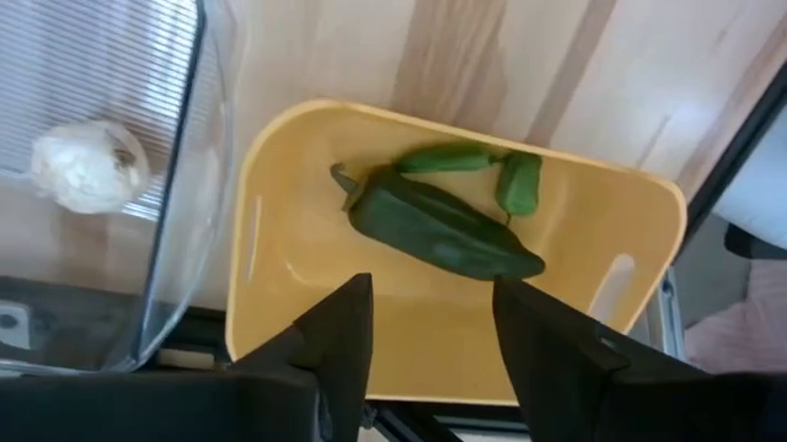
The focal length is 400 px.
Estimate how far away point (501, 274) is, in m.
0.24
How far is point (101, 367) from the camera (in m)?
0.21
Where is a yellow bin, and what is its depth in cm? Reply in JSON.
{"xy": [603, 231], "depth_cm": 23.2}
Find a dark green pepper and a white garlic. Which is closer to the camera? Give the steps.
Dark green pepper: at (406, 213), depth ~ 21.3 cm
White garlic: at (89, 165), depth ~ 17.1 cm
Depths: 17.1 < 21.3
Answer: white garlic
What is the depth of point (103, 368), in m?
0.21
